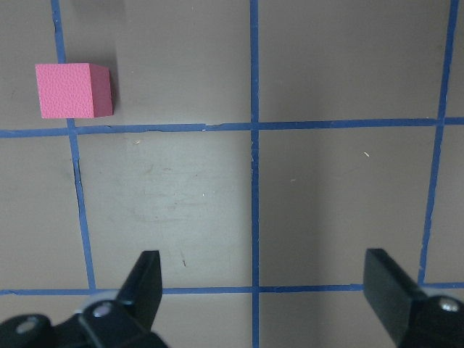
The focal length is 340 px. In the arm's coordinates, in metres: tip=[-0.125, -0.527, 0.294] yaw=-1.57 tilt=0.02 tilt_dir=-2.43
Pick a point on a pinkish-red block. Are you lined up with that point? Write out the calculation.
Pinkish-red block: pixel (75, 90)
Spot straight below the gripper: (249, 153)
Gap right in the picture ≈ -0.193 m
Gap up in the picture ≈ 0.082 m
Picture right, in the arm's axes = (cos(yaw), sin(yaw)) = (cos(-1.57), sin(-1.57)) = (0.001, -1.000)
Picture up, in the arm's axes = (-sin(yaw), cos(yaw)) = (1.000, 0.001)
Move = gap right × picture right + gap up × picture up = -0.193 × (0.001, -1.000) + 0.082 × (1.000, 0.001) = (0.082, 0.193) m
Goal = tip + move = (-0.125, -0.527) + (0.082, 0.193) = (-0.043, -0.334) m
Length of the move = √(0.082² + 0.193²) = 0.210 m
Lined up (within 0.02 m)? 0.210 ≥ 0.02, so no
